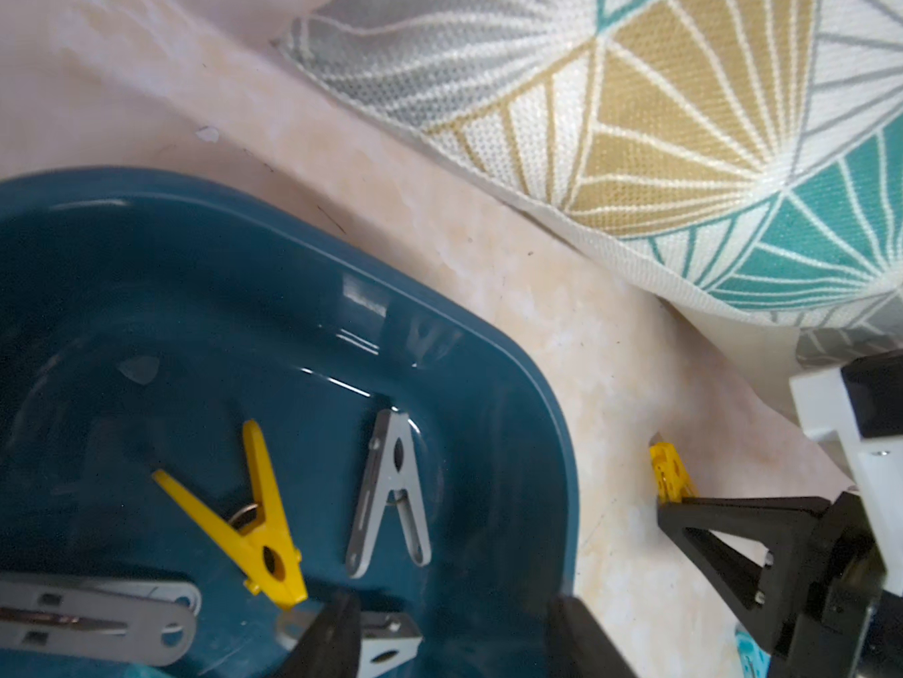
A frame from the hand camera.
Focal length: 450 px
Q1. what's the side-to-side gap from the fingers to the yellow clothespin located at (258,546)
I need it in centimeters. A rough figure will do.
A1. 6 centimetres left

